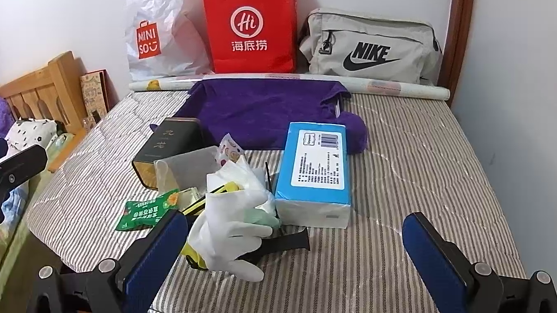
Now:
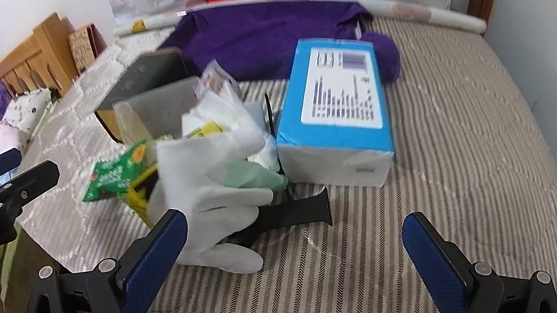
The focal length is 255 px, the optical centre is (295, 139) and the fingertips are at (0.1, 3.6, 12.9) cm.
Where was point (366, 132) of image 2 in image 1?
[333, 192]
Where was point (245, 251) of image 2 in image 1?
[252, 266]
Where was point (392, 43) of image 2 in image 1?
[362, 121]
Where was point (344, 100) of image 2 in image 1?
[320, 170]
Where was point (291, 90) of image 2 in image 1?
[285, 162]
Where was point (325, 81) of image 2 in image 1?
[308, 156]
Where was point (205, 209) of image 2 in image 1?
[230, 236]
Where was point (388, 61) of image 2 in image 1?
[357, 137]
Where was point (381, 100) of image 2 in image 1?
[345, 170]
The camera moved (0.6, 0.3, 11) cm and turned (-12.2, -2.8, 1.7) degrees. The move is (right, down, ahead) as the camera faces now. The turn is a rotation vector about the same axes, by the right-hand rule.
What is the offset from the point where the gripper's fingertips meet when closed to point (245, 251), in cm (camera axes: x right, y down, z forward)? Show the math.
In image 1: (252, 266)
Lens distortion: too large to triangulate
Depth by eye ~ 17.1 cm
Right of the camera ~ -3.6 cm
Down from the camera ~ 8.2 cm
From the fingertips = (right, down, depth) - fingertips = (-3.6, 8.2, 17.1) - (0.1, 3.6, 12.9) = (-3.7, 4.6, 4.2) cm
If I closed now, would that point be between the fingertips? no
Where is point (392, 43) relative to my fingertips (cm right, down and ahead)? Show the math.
In image 1: (362, 121)
Lens distortion: too large to triangulate
Depth by eye ~ 29.8 cm
Right of the camera ~ 12.6 cm
Down from the camera ~ -12.5 cm
From the fingertips = (right, down, depth) - fingertips = (12.6, -12.5, 29.8) - (0.1, 3.6, 12.9) = (12.5, -16.1, 16.9) cm
If I closed now, would that point be between the fingertips? no
